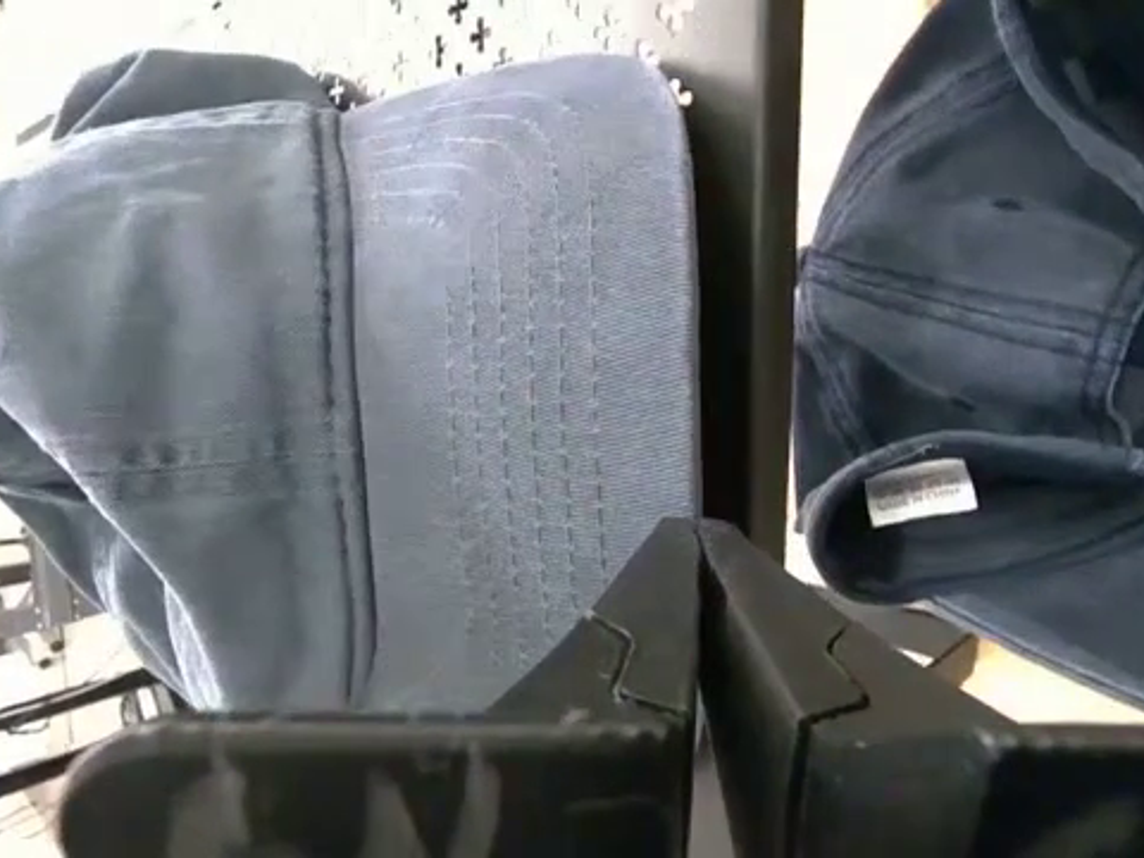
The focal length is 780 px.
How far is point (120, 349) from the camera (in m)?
0.154
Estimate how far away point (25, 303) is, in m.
0.151
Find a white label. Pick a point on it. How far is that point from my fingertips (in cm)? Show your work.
Where the fingertips would meet: pixel (694, 571), depth ≈ 11.0 cm
White label: pixel (921, 499), depth ≈ 23.3 cm
Ahead = object depth - fingertip depth = 23.3 - 11.0 = 12.3 cm
Right of the fingertips ≈ 8.0 cm
Down from the fingertips ≈ 0.0 cm
Distance = √(ahead² + right² + down²) = √(12.3² + 8.0² + 0.0²) = 14.7 cm
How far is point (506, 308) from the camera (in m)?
0.147
